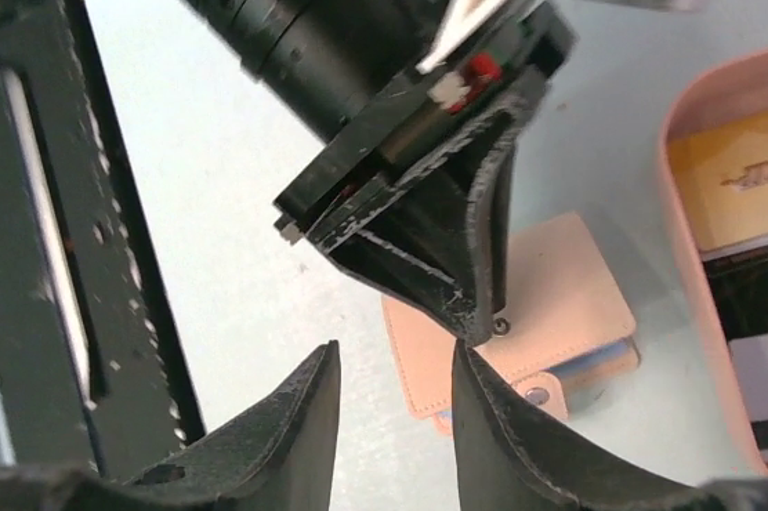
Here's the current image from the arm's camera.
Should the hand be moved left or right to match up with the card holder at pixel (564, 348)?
I'm going with right.
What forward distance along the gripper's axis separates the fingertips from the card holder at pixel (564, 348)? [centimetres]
Approx. 6.2 centimetres.
